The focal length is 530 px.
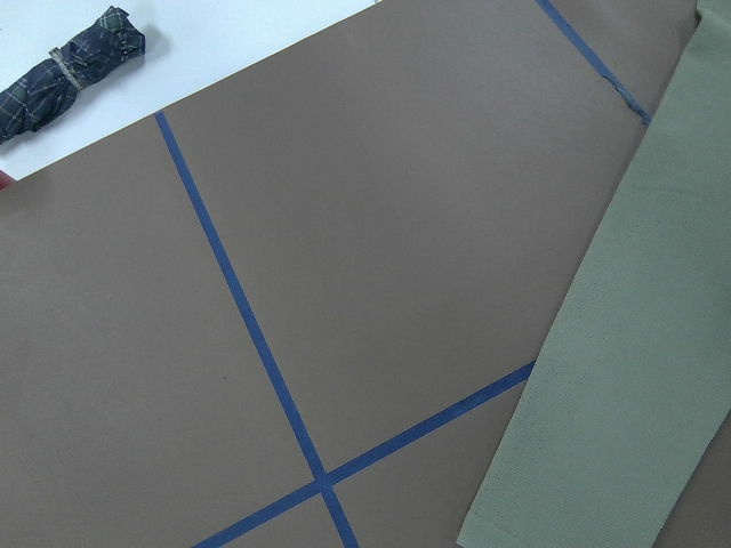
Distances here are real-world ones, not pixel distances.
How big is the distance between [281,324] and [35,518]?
0.821ft

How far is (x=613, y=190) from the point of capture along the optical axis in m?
0.465

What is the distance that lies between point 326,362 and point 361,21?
35.5 cm

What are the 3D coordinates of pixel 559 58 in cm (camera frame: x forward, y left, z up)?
(51.3, -18.6, 21.1)

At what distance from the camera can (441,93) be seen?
51.4 centimetres

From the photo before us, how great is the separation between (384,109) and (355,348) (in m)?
0.236

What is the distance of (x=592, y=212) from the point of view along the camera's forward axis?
0.460 meters

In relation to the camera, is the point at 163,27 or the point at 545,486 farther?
the point at 163,27

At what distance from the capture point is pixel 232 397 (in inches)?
17.39

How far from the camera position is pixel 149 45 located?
0.698 metres

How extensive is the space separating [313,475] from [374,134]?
1.017ft

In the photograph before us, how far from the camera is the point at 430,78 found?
52.1 centimetres

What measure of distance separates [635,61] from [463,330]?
1.023 feet

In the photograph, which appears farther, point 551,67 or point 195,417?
point 551,67

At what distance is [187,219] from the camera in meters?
0.499

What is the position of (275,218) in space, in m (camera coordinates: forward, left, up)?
(0.490, 0.083, 0.054)

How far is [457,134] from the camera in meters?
0.498

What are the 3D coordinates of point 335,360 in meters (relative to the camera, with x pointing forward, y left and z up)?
(0.443, 0.026, -0.069)

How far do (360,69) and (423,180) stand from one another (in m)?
0.141

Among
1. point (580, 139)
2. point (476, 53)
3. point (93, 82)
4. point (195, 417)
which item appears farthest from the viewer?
point (93, 82)

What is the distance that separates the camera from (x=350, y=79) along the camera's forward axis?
530 millimetres

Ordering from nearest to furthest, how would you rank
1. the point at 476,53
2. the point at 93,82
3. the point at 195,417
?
the point at 195,417 → the point at 476,53 → the point at 93,82

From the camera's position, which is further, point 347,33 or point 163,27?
point 163,27
